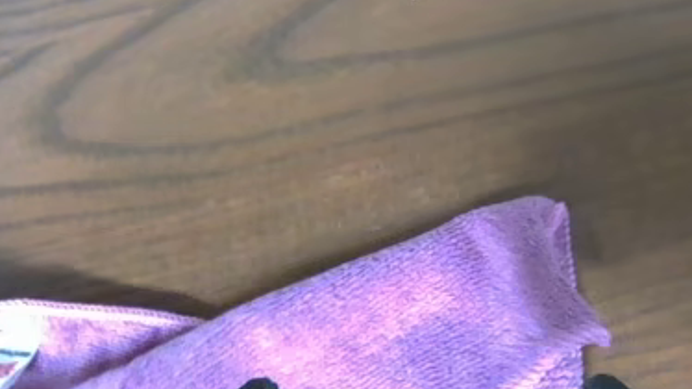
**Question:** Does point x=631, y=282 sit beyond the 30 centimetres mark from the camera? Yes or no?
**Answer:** No

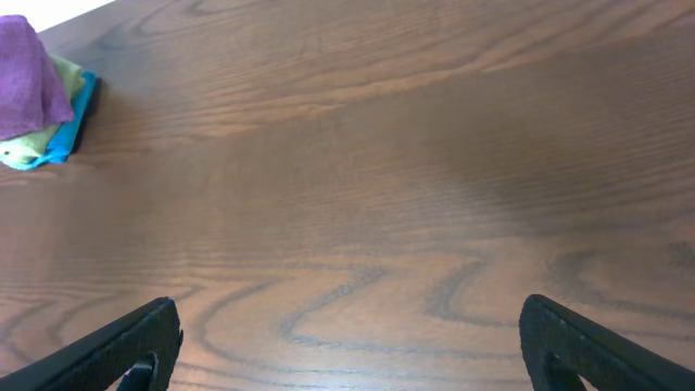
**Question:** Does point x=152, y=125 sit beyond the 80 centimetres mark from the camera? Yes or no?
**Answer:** No

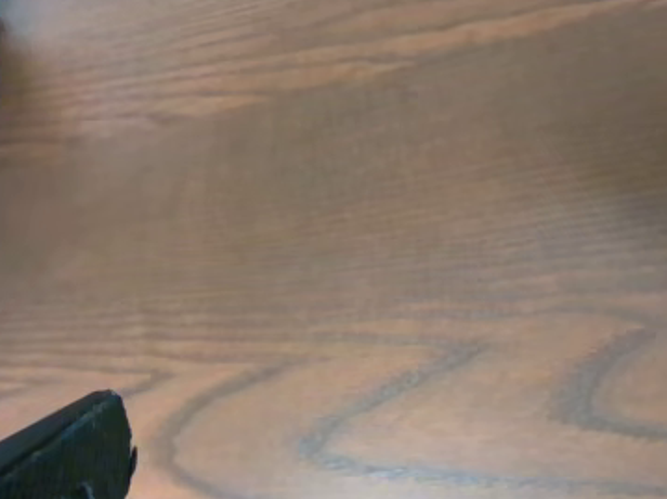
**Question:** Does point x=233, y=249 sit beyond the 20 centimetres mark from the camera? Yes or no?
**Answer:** Yes

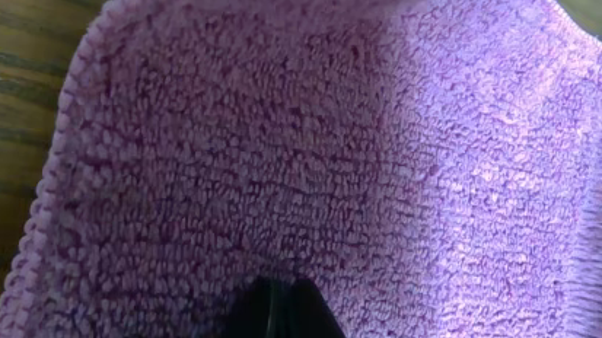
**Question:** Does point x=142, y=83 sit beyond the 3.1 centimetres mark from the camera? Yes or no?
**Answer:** Yes

